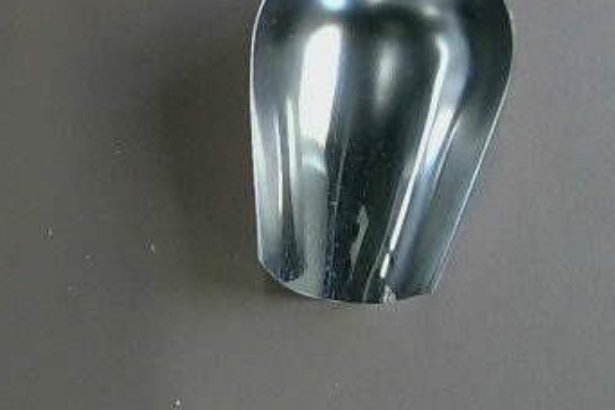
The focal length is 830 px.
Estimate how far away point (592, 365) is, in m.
0.33
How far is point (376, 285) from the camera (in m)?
0.32
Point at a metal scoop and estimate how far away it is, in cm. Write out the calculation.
Position in the image: (376, 121)
Endpoints: (256, 19), (509, 19)
Apparent size = 509 − 256 = 253 px
Real size ≈ 9.2 cm
Distance = focal length × real size / apparent size = 830 × 9.2 / 253 = 30.2 cm
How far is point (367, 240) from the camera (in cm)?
32.2
